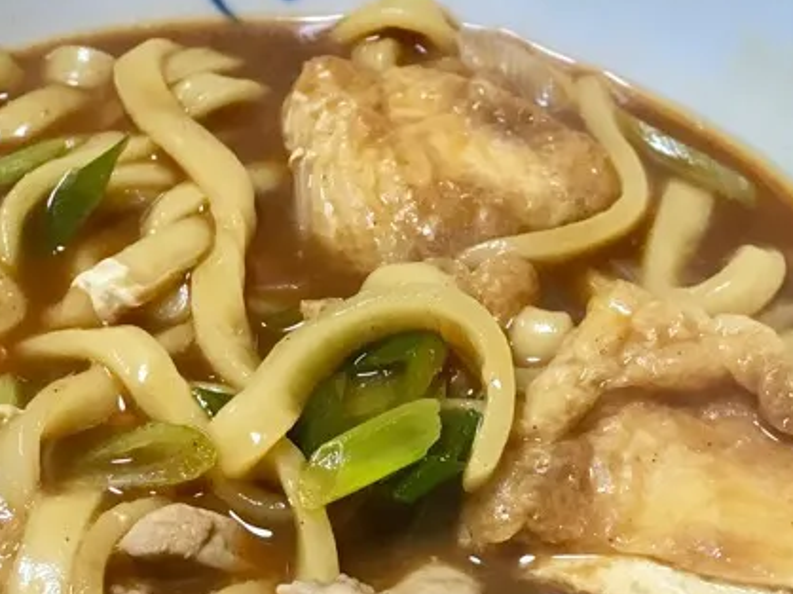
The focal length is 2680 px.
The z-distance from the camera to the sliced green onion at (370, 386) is 322 mm.
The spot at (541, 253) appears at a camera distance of 346 mm.
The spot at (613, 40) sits 369 mm from the camera.
